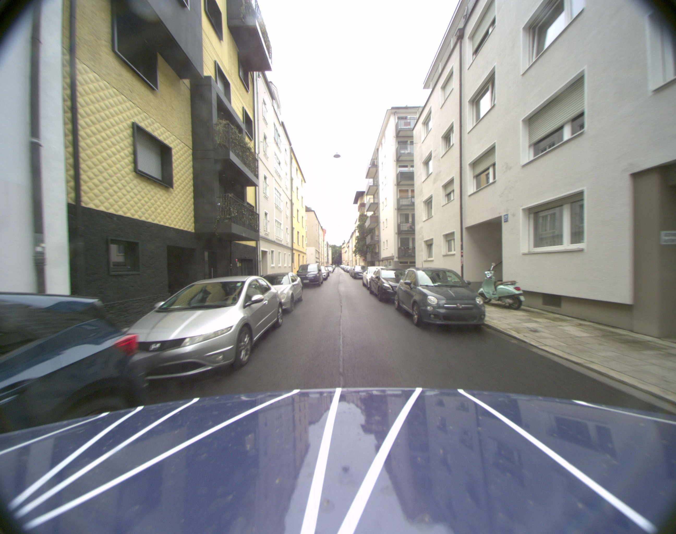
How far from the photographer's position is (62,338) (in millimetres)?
1682

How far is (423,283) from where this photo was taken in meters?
8.32

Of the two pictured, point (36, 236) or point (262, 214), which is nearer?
point (36, 236)

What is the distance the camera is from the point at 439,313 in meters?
5.39

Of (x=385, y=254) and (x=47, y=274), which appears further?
(x=385, y=254)

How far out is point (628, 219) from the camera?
4727 mm

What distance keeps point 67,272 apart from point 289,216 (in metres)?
23.7

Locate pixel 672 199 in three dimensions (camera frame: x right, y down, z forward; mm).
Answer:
(5965, -1261, 4253)

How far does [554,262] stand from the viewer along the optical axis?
6439mm

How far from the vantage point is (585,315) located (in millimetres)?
5704

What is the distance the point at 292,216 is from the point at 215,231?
821 inches

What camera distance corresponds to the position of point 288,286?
34.2 feet

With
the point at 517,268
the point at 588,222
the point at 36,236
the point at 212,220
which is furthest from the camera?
the point at 212,220

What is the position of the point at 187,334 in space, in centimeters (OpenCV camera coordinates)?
(-219, 93, 343)

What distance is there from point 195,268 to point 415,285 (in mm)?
8353

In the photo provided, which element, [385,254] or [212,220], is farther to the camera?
[385,254]

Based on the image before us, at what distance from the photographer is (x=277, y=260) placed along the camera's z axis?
71.8ft

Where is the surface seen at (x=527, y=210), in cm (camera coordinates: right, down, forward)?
(579, -182, 731)

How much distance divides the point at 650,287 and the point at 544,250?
10.6 feet

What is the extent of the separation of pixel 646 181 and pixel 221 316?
8.16 meters

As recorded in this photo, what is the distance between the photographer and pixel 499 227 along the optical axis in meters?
11.1

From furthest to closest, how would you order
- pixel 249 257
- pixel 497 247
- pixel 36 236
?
pixel 249 257
pixel 497 247
pixel 36 236

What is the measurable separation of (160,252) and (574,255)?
11.8m
